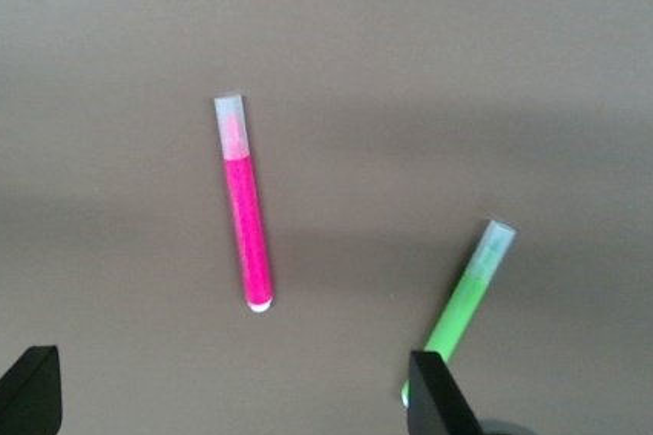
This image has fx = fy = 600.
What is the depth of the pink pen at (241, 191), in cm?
35.8
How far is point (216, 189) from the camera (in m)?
0.352
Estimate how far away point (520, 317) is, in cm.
36.2
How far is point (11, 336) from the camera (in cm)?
38.1
